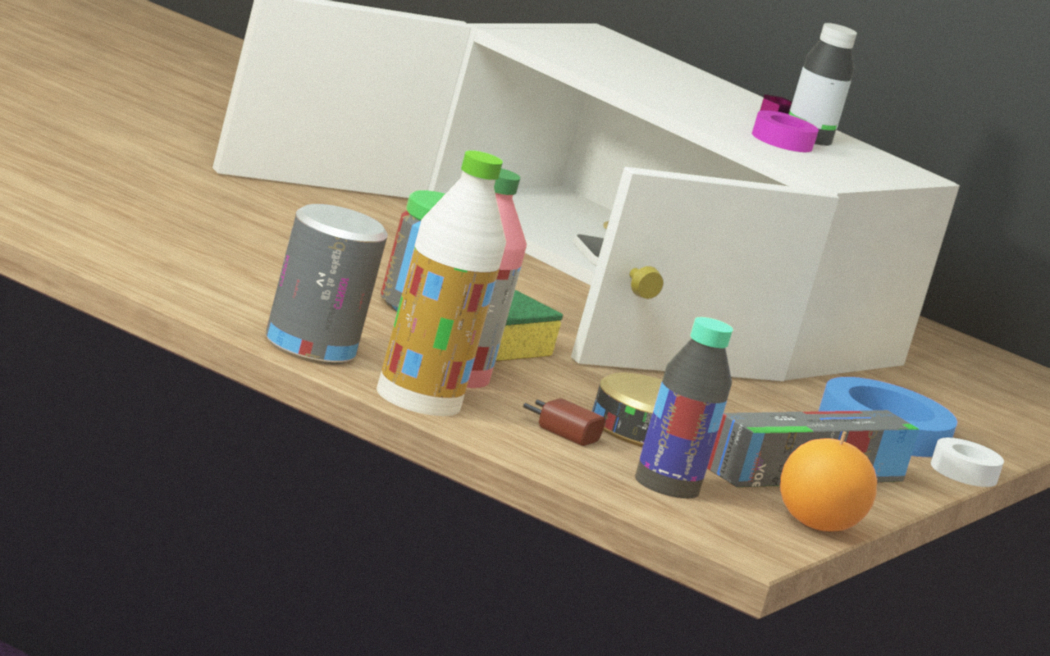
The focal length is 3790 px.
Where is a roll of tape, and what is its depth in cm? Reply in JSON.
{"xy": [784, 131], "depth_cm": 331.1}
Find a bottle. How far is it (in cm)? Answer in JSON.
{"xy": [687, 413], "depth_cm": 287.1}
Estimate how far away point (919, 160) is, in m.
3.565
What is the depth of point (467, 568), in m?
3.868
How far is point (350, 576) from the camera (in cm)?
393.8
